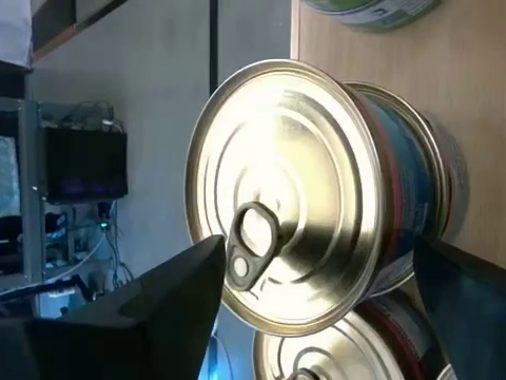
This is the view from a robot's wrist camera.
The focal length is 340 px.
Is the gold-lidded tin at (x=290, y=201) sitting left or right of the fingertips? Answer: It's left for the gold-lidded tin at (x=290, y=201).
